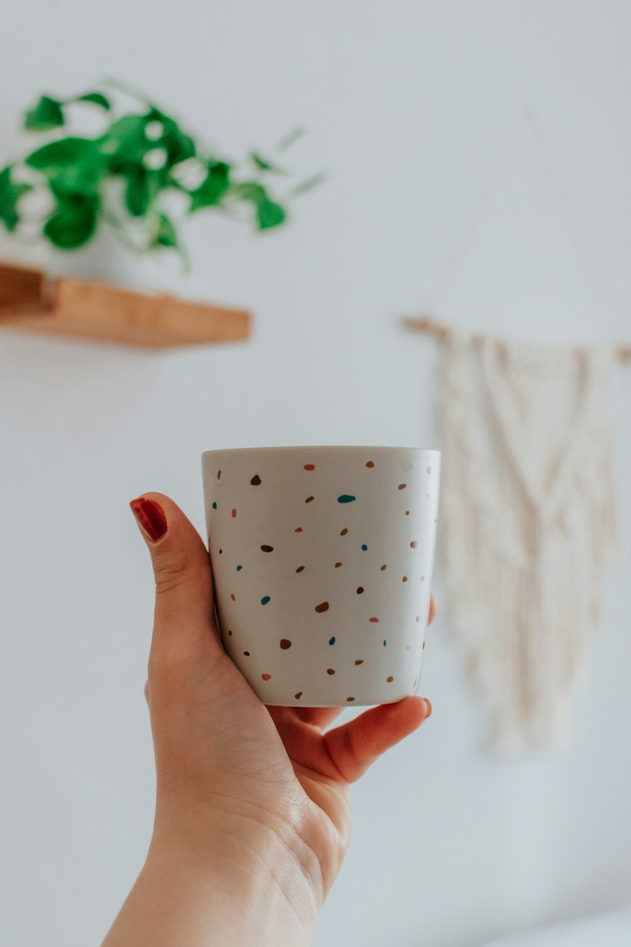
Next: overall length of the mug rim.
approx. 86mm
In the actual world, the white ceramic mug located at (322, 567) is how far from the mug rim located at (324, 448)?
approx. 43mm
How wide is the white ceramic mug located at (322, 567), for grasping purposes?
approx. 79mm
